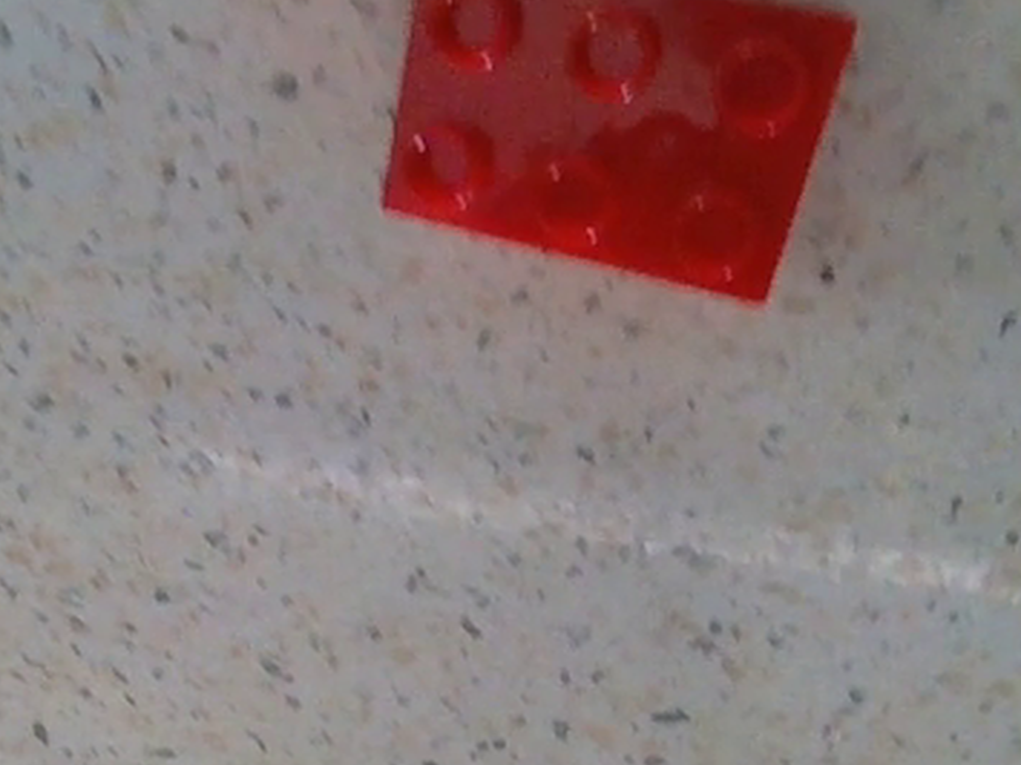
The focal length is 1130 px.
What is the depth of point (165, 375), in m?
0.182
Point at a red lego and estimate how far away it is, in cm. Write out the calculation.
Position in the image: (628, 125)
Endpoints: (405, 79), (809, 160)
Size in pixels = √((809 − 405)² + (160 − 79)²) = 412 px
Actual size ≈ 4.6 cm
Depth = focal length × actual size / size in pixels = 1130 × 4.6 / 412 = 12.6 cm
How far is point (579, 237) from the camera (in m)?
0.128
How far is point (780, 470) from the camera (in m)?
0.155
